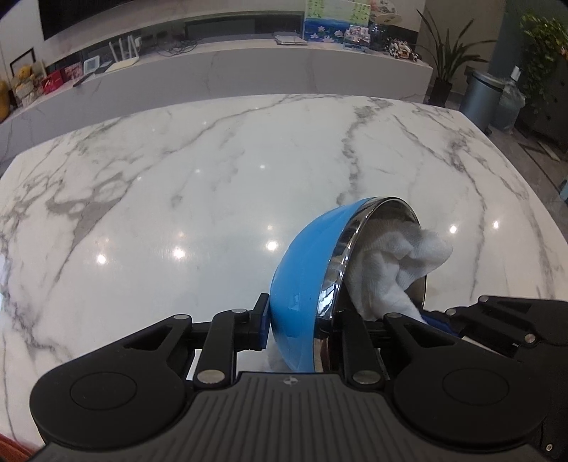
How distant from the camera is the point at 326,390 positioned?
0.185 feet

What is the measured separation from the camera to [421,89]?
1.300 metres

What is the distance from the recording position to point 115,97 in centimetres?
105.8

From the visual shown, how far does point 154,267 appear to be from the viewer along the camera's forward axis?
22.8cm

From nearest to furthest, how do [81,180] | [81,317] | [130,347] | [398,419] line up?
[398,419] → [130,347] → [81,317] → [81,180]

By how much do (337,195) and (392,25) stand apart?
157.9 cm

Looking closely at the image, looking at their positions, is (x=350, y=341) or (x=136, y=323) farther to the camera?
(x=136, y=323)

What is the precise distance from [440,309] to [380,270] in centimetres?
11.4

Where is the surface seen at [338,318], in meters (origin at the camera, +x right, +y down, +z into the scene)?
(0.019, 0.032, 0.098)

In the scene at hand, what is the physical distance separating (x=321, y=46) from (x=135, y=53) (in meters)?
1.048

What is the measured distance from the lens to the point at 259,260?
9.47 inches

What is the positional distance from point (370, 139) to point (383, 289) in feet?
0.965

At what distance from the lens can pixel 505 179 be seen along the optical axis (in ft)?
1.192

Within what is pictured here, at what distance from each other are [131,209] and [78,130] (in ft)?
1.143

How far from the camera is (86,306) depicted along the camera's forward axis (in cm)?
19.5

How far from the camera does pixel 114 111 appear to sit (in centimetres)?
111.3

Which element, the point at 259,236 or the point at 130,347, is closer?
the point at 130,347

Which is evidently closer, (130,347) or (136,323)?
(130,347)

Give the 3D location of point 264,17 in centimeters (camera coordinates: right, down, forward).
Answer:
(-14.3, -126.3, 113.3)

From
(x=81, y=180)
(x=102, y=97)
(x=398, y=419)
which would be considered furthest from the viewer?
(x=102, y=97)

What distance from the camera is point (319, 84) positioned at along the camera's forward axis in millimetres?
1256

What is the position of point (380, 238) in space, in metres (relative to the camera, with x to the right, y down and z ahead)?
(0.056, 0.001, 0.157)

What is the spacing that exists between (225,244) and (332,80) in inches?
52.83
